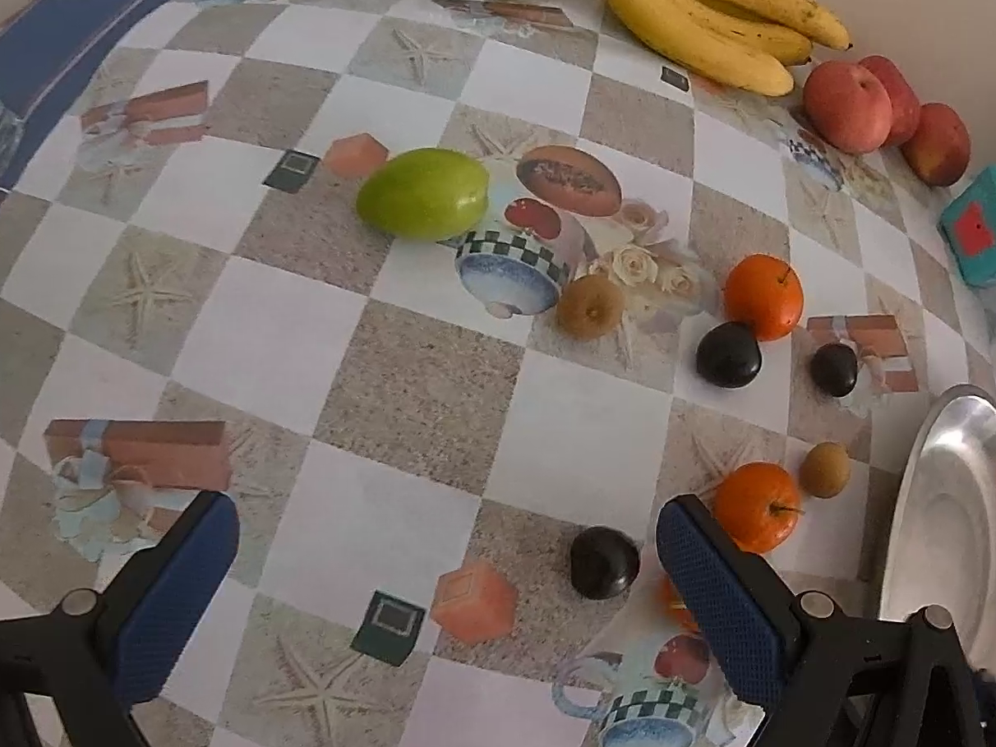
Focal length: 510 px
Q: Measured side to side, is the green fruit near (x=432, y=192) larger than 2.3 centimetres?
A: No
B: Yes
A: B
Q: Find the real distance, not the image one, between the orange near (x=761, y=292) and the small brown fruit near (x=825, y=471).
A: 8 centimetres
B: 18 centimetres
C: 13 centimetres
D: 6 centimetres
A: A
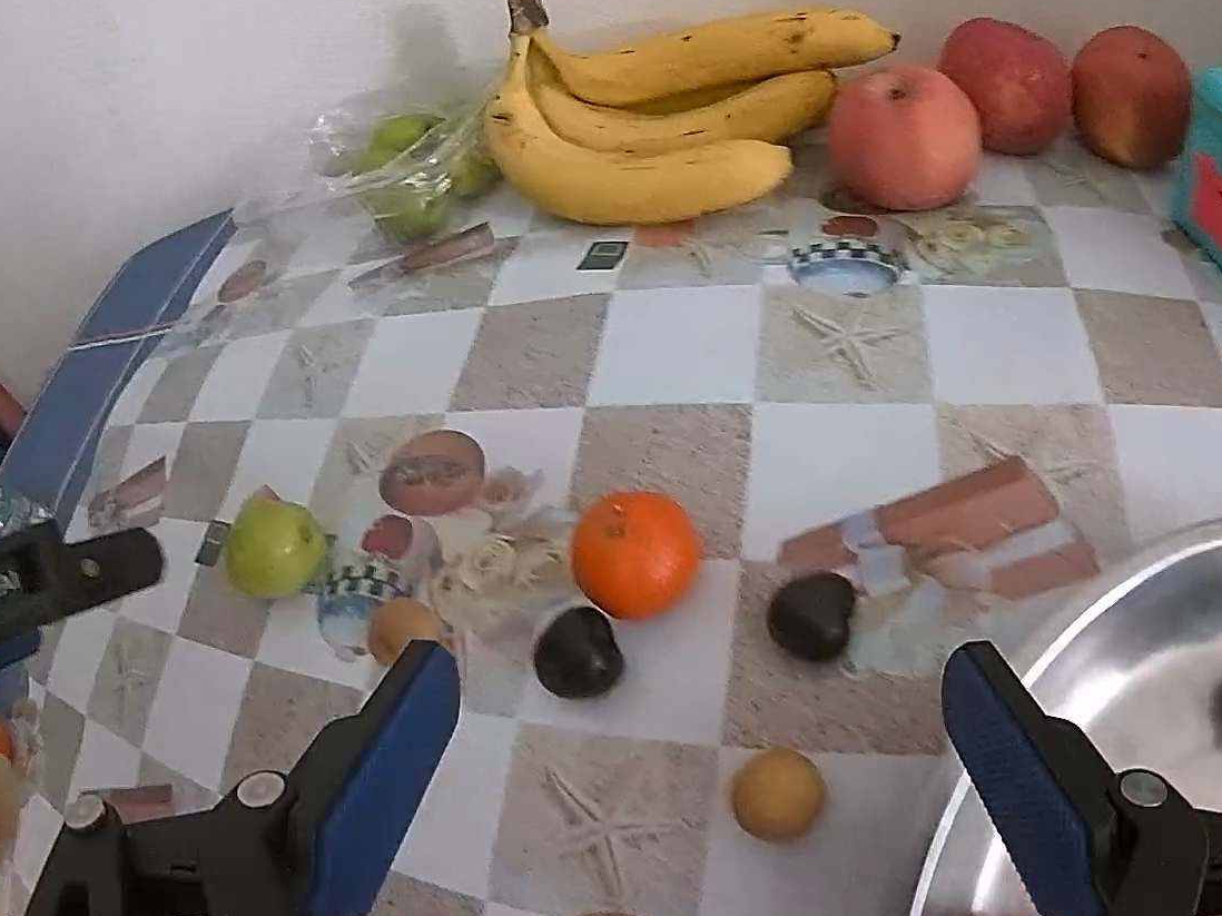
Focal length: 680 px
Q: Measured side to side, is the dark fruit near (x=812, y=611) larger than 4 centimetres?
A: No
B: Yes
A: A
Q: Find the real distance, not the image one, between the dark fruit near (x=812, y=611) and the metal bowl near (x=1153, y=711).
A: 7 centimetres
B: 4 centimetres
C: 11 centimetres
D: 19 centimetres
A: C
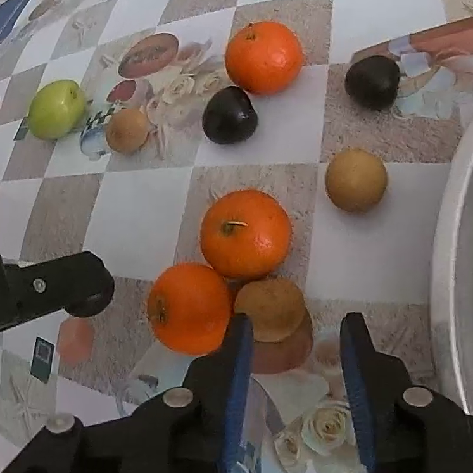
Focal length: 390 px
Q: Measured side to side, is the small brown fruit near (x=356, y=174) larger than 6 centimetres?
A: No
B: Yes
A: A
